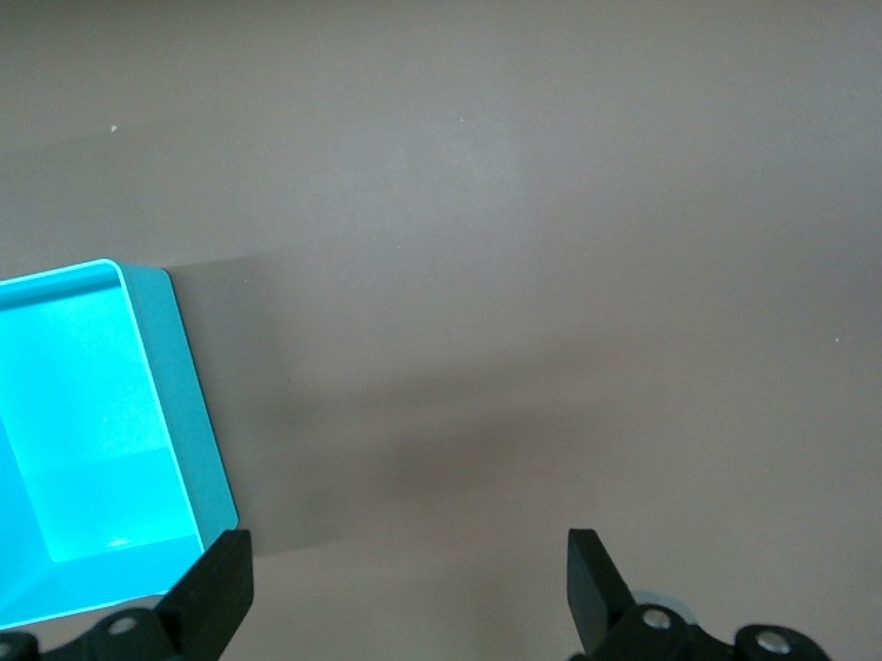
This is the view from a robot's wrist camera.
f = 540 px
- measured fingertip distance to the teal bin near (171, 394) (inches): 16.9
